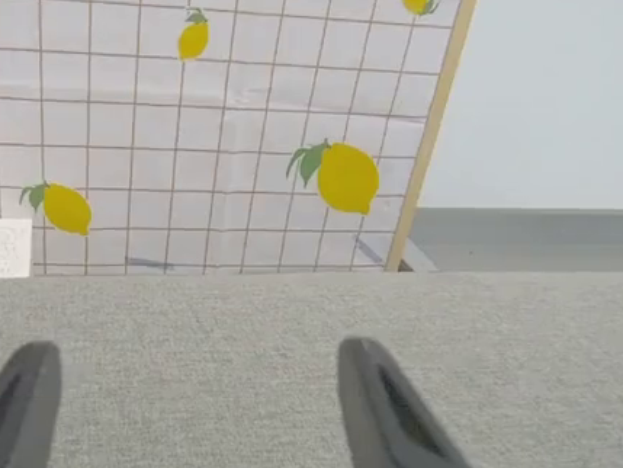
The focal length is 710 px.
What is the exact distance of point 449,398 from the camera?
268 mm

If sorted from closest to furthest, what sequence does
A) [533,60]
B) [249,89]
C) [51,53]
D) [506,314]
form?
[506,314], [51,53], [249,89], [533,60]

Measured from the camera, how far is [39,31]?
68.8 centimetres

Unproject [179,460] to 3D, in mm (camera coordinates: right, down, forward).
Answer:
(-40, 70, 211)

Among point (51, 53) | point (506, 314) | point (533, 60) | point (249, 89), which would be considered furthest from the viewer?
point (533, 60)

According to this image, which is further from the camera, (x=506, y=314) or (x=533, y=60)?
(x=533, y=60)

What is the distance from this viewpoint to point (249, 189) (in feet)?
2.775

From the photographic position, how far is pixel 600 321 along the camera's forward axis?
352 mm

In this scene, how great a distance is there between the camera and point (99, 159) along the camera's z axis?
2.523 feet

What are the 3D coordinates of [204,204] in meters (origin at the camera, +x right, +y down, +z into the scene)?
(-0.127, -0.037, 0.836)

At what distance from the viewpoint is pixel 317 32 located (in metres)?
0.786

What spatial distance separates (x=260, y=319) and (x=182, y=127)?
522mm

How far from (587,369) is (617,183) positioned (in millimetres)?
1034

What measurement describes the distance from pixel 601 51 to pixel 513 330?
2.991 feet

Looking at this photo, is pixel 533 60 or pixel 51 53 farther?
pixel 533 60

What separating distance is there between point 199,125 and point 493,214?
1.933ft

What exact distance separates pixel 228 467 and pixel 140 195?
628 mm

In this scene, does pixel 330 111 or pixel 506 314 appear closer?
pixel 506 314

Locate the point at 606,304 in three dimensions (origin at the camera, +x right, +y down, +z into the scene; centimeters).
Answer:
(14.0, 3.5, 37.3)

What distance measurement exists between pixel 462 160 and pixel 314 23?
0.437 metres

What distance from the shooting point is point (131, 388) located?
0.239 metres

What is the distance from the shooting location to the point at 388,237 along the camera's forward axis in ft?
3.084

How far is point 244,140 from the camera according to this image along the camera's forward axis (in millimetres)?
816
